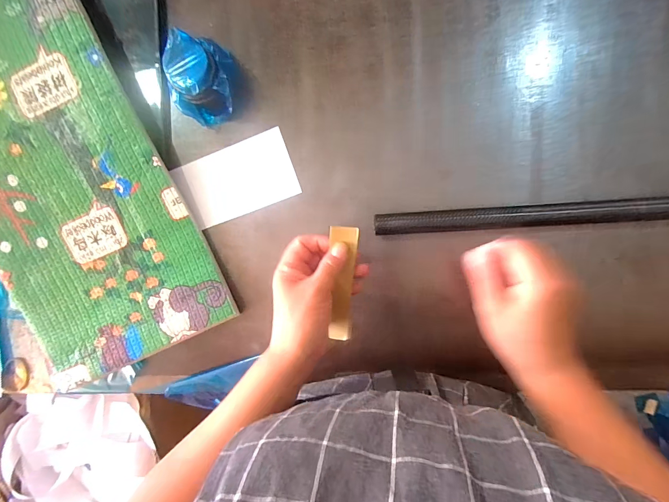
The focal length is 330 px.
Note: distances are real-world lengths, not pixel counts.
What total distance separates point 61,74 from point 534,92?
520mm

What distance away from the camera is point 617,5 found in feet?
1.077

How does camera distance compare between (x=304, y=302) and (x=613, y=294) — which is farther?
(x=613, y=294)

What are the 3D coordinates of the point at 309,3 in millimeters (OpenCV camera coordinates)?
(-28, -276, 371)

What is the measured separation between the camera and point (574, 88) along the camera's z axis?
0.345 metres

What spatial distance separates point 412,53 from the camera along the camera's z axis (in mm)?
360

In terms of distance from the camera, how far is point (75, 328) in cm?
42.3

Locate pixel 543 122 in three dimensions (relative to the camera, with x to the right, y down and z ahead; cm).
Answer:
(22.2, -13.6, 35.2)

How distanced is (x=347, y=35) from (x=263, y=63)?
0.100 meters

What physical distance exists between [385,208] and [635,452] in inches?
11.57

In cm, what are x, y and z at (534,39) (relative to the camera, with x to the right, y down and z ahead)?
(20.8, -22.0, 34.5)

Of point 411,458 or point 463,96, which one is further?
point 463,96

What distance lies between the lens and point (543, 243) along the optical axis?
36.5cm

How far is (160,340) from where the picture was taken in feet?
1.359

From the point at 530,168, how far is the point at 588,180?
0.059 meters

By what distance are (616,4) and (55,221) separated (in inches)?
26.07

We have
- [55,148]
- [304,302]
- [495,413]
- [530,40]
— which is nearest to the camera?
[495,413]

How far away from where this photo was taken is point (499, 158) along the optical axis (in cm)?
36.7

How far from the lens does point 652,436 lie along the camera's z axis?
1.127 m

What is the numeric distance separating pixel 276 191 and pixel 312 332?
0.177m

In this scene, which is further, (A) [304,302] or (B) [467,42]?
(B) [467,42]

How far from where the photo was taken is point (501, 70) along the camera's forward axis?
13.89 inches

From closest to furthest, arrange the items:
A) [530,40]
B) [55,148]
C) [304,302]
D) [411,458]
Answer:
1. [411,458]
2. [304,302]
3. [530,40]
4. [55,148]
